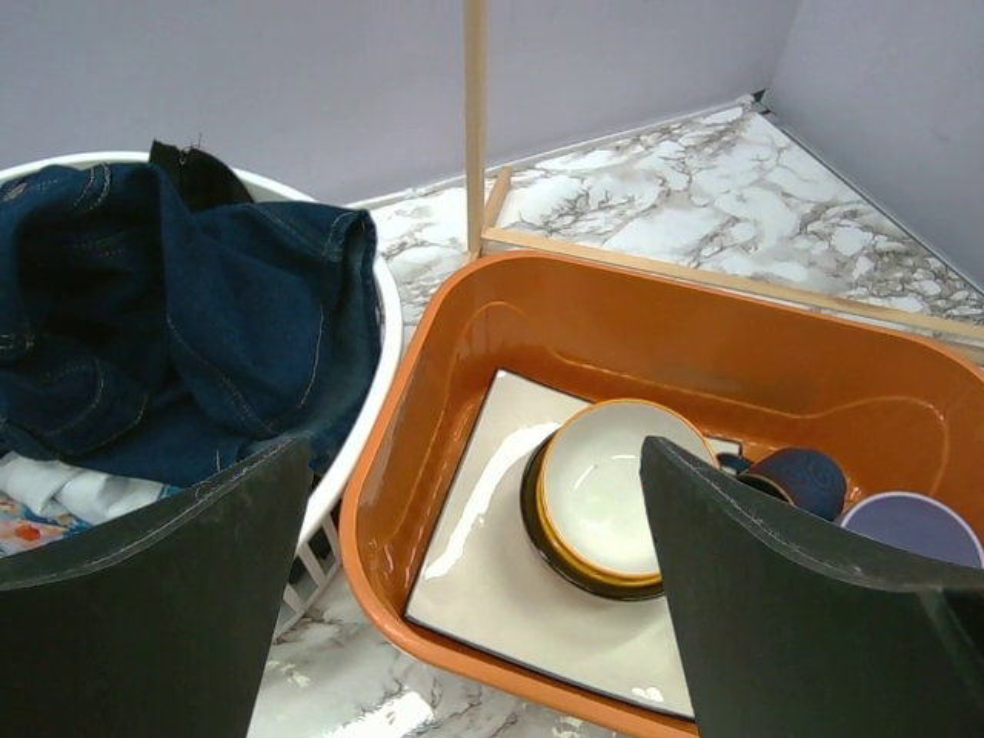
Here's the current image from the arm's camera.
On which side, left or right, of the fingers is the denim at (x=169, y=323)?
With respect to the fingers, the denim at (x=169, y=323) is located on the left.
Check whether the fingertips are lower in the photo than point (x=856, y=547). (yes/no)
No.
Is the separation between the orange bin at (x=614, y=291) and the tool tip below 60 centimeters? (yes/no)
yes
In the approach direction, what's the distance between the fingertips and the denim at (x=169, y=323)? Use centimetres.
Projected onto the approach axis, the distance from the fingertips to the denim at (x=169, y=323) comes to 17.2 centimeters.
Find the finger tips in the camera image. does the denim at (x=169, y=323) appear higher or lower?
The denim at (x=169, y=323) is higher in the camera image.
